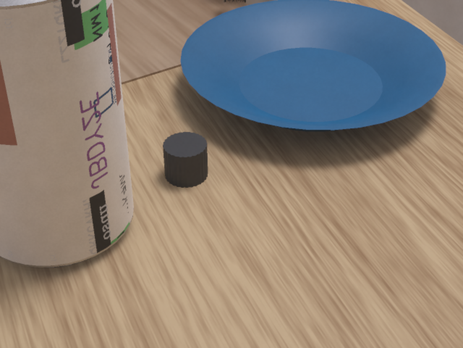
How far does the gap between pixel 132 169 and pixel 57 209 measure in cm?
8.0

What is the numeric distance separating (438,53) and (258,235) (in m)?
0.160

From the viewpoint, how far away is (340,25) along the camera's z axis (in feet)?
1.550

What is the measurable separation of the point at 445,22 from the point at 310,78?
2.129ft

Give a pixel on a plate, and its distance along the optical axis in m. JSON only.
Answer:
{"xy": [313, 64], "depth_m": 0.453}

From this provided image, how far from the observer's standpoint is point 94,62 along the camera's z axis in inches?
11.18

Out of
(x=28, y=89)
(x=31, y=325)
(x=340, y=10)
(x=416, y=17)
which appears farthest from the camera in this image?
(x=416, y=17)

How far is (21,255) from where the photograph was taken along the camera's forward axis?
0.322m

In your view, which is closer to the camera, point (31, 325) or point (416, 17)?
point (31, 325)

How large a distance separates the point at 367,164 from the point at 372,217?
0.039 metres

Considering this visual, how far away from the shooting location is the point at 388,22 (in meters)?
0.463

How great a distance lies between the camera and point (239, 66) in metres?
0.450

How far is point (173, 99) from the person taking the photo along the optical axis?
43.2 cm

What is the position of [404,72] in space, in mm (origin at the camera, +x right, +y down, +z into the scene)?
(93, -54, 433)

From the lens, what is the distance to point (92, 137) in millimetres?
299

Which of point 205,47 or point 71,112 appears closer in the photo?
point 71,112

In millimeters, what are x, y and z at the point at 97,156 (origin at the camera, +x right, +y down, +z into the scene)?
(-51, -7, 305)

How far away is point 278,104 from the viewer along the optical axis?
0.420m
